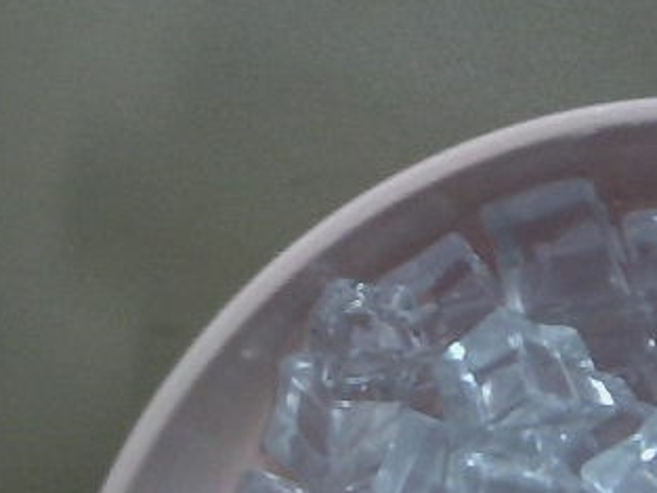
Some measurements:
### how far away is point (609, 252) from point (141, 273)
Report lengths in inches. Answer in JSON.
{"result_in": 4.4}

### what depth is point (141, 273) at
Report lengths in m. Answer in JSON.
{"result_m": 0.241}

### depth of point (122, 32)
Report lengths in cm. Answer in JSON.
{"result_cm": 23.7}

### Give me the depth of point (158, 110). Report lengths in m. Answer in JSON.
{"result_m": 0.238}

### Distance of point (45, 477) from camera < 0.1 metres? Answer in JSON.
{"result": false}

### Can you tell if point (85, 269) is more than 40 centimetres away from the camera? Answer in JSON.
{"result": false}

